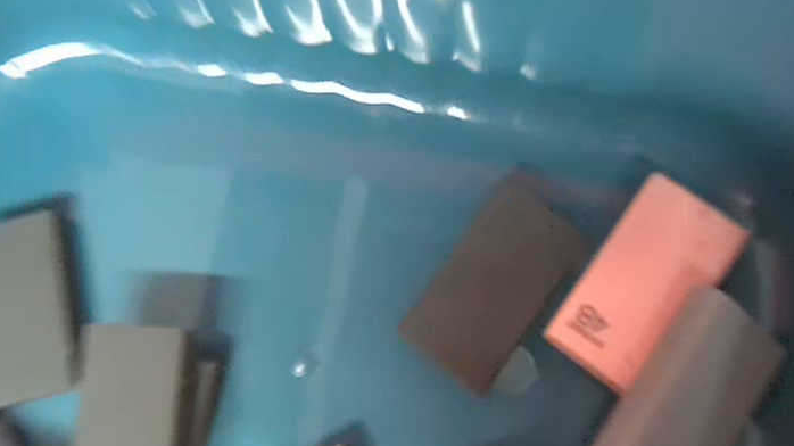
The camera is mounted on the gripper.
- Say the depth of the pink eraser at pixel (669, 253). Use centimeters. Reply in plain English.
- The photo places the pink eraser at pixel (669, 253) at a depth of 17.5 centimetres.
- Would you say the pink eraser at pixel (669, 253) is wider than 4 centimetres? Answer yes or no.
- No.
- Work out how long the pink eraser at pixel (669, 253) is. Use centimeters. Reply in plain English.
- Based on the photo, the length of the pink eraser at pixel (669, 253) is estimated at 4.5 centimetres.
